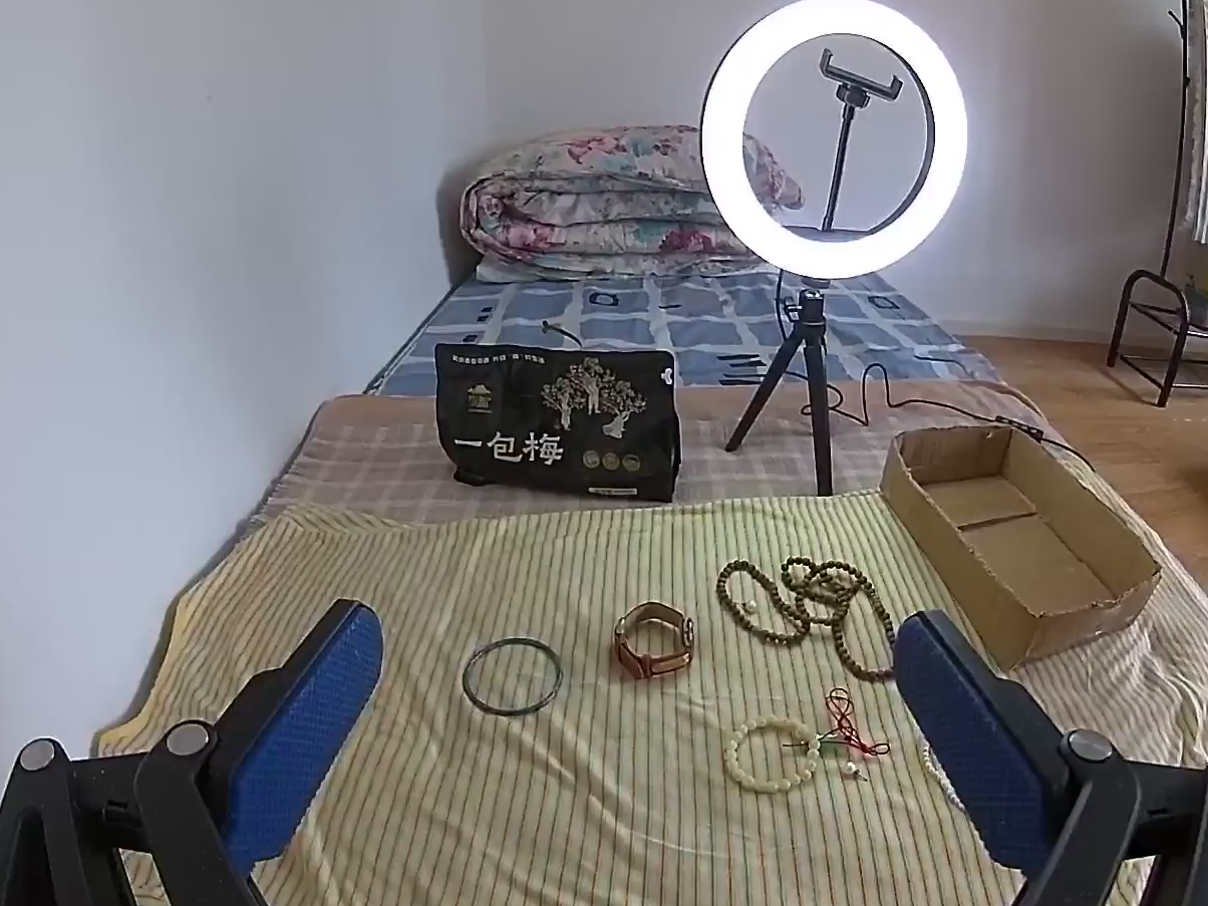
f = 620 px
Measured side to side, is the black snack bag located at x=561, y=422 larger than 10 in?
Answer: No.
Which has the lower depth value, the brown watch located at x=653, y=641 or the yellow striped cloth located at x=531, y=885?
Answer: Looks like the yellow striped cloth.
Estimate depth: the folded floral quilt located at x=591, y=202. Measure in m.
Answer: That's 1.262 m.
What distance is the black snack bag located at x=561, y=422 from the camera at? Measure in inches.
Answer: Roughly 22.9 in from the viewpoint.
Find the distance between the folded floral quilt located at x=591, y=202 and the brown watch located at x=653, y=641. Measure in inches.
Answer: My estimate is 41.5 in.
